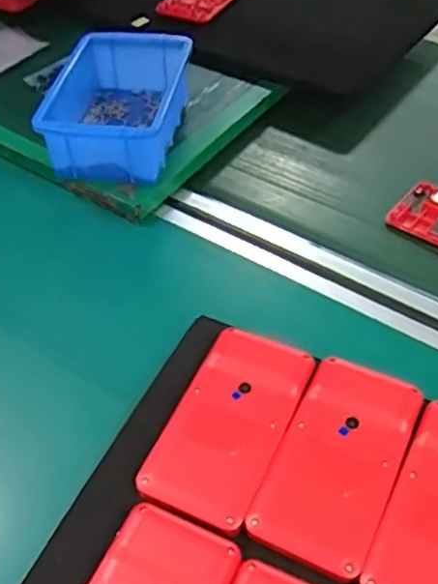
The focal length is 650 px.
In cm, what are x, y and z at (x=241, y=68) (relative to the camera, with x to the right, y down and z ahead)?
(2.1, -21.4, 64.0)

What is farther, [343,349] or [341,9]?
[341,9]

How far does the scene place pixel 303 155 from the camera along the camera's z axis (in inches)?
22.93

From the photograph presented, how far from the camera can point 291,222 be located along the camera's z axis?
529 millimetres

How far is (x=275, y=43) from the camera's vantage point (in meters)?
0.67

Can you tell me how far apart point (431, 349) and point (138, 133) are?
26.2 cm

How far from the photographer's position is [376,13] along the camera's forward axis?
711 mm

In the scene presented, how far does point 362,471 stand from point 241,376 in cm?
8.8

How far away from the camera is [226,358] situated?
0.40m

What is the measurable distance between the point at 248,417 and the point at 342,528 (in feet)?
0.26

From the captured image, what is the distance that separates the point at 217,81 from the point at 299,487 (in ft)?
1.38

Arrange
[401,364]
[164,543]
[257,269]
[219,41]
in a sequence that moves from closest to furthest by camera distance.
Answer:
[164,543] < [401,364] < [257,269] < [219,41]

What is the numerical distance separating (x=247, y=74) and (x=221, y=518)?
444 mm

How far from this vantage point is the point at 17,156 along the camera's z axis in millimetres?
570

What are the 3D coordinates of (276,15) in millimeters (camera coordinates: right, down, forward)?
(59, -288, 700)

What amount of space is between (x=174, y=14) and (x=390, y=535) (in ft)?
1.84

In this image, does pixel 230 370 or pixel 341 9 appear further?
pixel 341 9

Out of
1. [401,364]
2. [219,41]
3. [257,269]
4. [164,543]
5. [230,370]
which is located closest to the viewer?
[164,543]

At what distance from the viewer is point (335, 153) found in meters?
0.58

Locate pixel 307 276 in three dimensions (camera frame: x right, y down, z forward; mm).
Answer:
(68, -12, 505)

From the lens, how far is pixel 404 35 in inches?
26.90

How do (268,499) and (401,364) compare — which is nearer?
(268,499)

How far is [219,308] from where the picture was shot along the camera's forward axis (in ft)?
1.74
